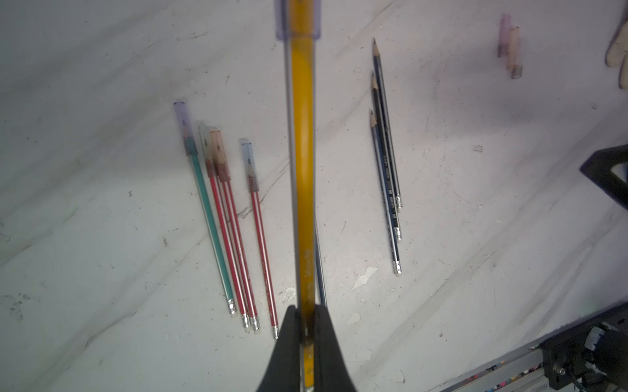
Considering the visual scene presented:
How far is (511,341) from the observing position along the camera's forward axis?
12.52 inches

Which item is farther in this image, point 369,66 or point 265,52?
point 369,66

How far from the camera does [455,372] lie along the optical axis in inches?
11.76

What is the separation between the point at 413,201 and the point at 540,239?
223 millimetres

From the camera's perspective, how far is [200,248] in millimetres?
221

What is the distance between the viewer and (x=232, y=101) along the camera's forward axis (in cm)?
22.1

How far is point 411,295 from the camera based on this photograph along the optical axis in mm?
277

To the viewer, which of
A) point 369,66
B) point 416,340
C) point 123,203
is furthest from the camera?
point 416,340

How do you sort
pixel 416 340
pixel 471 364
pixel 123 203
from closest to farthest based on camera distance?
pixel 123 203
pixel 416 340
pixel 471 364

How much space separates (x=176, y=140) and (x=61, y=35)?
11.9cm

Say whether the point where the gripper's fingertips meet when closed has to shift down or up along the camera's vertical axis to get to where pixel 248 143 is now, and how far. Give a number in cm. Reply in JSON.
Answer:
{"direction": "up", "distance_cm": 9.7}

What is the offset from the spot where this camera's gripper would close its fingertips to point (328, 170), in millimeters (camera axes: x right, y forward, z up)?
(22, 151, 75)

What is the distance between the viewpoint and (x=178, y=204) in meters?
0.215

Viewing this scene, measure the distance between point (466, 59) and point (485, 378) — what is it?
411 mm

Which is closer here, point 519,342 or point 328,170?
point 328,170

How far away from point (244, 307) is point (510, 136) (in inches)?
15.52

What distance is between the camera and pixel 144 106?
0.672ft

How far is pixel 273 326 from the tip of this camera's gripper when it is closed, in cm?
17.1

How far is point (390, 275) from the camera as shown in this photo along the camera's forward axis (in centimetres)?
27.0

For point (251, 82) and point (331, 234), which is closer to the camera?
point (251, 82)

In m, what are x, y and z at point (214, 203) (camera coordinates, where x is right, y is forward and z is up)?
(-0.095, 0.223, -0.009)

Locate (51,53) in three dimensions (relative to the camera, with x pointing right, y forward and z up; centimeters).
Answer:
(-22.0, 18.8, 11.2)

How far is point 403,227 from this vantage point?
0.887 feet

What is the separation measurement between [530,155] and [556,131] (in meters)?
0.059

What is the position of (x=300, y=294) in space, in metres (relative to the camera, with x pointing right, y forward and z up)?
(-0.003, 0.080, -0.035)

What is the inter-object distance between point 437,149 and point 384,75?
0.351 feet

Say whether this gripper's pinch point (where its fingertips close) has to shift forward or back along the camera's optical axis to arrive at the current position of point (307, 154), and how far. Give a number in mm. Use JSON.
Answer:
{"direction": "back", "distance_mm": 36}
